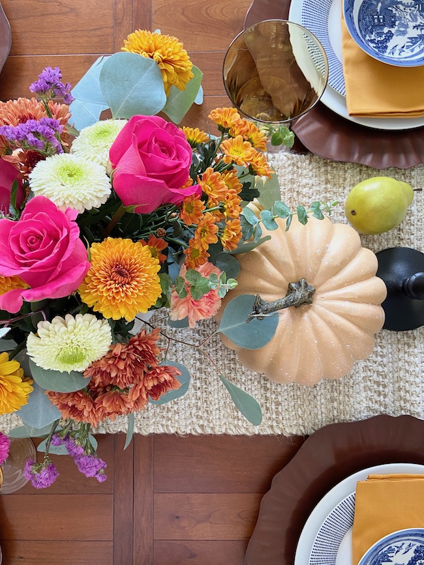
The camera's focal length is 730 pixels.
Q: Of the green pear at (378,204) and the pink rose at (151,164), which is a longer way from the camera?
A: It's the green pear.
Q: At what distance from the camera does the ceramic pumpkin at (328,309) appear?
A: 81.0 centimeters, roughly.
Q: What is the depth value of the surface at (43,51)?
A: I'd estimate 92.2 centimeters.
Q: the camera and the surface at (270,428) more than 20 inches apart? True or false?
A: True
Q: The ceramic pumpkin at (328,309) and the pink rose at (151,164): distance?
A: 33.1 centimeters
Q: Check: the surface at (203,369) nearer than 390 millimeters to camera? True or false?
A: False
